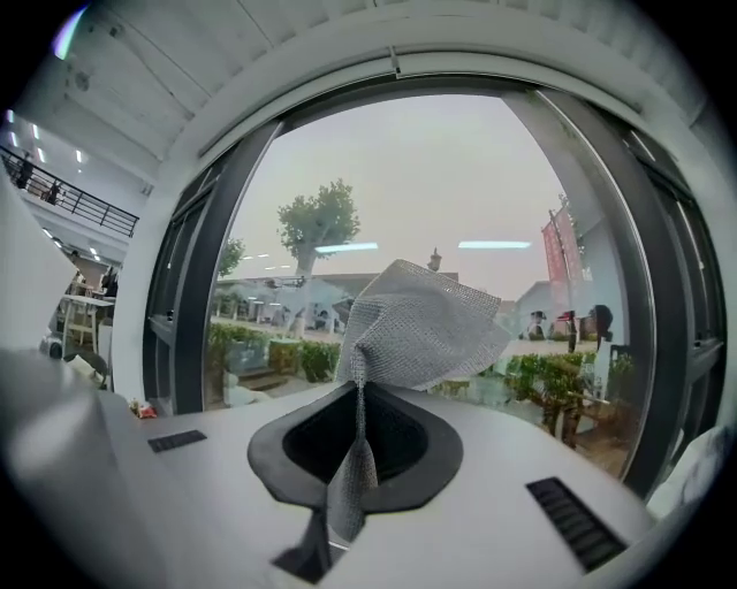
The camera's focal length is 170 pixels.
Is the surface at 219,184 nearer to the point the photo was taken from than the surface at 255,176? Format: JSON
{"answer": true}
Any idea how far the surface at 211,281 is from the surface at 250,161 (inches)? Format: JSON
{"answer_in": 26.4}
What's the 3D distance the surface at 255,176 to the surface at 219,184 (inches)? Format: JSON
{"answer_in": 8.9}
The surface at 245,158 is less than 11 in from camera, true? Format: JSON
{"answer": false}
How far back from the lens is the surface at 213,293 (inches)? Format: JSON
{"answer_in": 24.1}
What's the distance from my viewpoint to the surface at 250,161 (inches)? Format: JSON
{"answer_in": 27.4}
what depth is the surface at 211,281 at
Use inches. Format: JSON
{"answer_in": 23.8}
